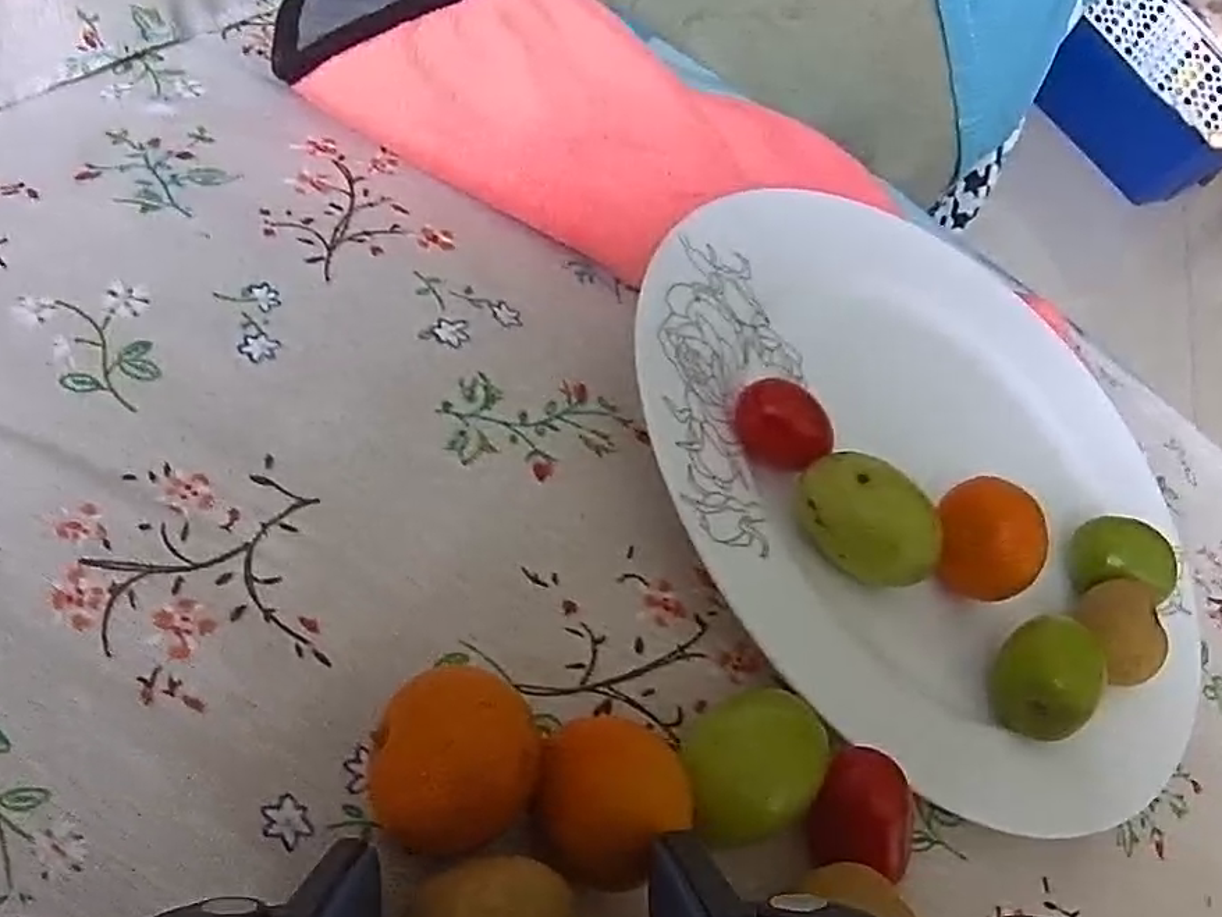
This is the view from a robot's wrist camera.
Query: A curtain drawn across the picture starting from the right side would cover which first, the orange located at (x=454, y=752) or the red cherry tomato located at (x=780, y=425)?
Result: the red cherry tomato
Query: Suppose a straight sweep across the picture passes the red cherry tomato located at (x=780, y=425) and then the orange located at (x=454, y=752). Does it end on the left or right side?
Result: left
